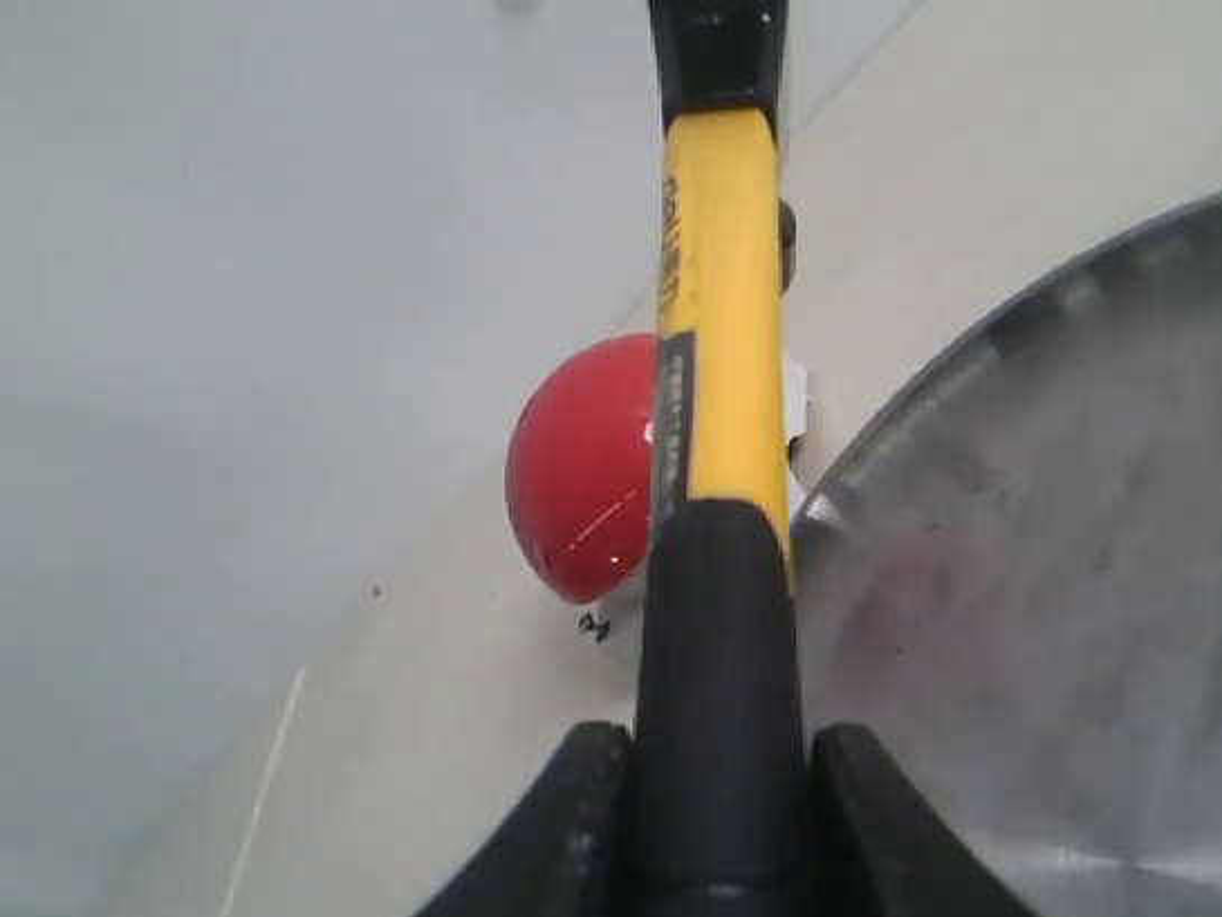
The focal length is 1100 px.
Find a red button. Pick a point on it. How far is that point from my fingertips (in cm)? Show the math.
Where the fingertips would meet: at (728, 805), depth ≈ 12.0 cm
Red button: at (579, 471), depth ≈ 32.6 cm
Forward = object depth - fingertip depth = 32.6 - 12.0 = 20.6 cm
Right of the fingertips ≈ -4.1 cm
Down from the fingertips ≈ -4.0 cm
Distance = √(forward² + right² + down²) = √(20.6² + (-4.1)² + (-4.0)²) = 21.4 cm
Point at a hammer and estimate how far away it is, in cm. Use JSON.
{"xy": [723, 337], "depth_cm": 12.7}
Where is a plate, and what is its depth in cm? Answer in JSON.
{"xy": [1167, 563], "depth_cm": 21.6}
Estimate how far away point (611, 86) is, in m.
0.465
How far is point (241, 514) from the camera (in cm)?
68.4
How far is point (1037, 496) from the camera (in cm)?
25.1
